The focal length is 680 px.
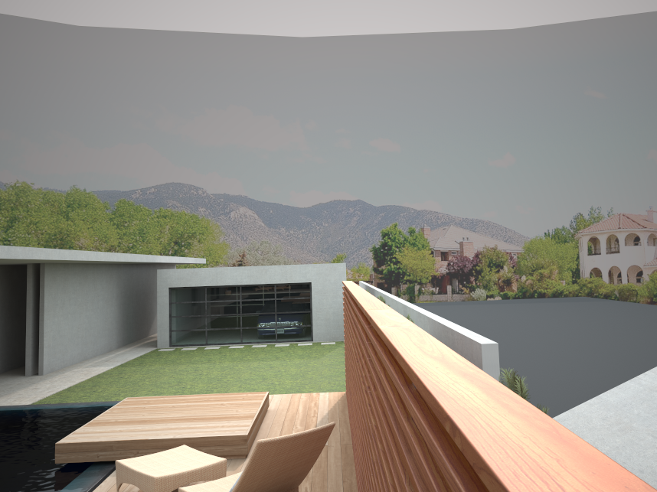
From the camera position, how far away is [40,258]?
49.0 ft

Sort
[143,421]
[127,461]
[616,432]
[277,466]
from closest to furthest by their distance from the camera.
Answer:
[277,466] < [127,461] < [143,421] < [616,432]

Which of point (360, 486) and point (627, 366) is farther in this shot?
point (627, 366)

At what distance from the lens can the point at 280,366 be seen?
18709 millimetres

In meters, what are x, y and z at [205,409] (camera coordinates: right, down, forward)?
(-1.54, 2.05, 8.77)

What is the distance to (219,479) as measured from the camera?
5746mm

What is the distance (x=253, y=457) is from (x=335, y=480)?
1.95m

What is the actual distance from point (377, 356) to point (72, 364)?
19.5m

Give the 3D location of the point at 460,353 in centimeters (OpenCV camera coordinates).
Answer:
(165, 133, 851)

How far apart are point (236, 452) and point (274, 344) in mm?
17118

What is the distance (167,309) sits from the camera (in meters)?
24.7

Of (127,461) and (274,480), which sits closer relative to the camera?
(274,480)

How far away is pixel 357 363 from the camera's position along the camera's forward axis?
5.31 meters

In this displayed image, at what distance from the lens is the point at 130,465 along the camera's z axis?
20.5ft

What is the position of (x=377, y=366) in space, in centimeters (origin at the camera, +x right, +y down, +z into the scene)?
(20, 49, 280)

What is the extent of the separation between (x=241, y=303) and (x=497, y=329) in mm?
12900

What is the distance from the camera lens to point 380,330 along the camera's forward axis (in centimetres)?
257

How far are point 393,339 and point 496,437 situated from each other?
1.26 metres

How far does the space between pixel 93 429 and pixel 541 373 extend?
14.1 m

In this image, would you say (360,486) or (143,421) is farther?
(143,421)

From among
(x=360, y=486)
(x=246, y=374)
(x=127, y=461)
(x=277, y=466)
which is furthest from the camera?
(x=246, y=374)

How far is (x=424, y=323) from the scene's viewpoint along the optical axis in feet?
38.4

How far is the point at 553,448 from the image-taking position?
874mm
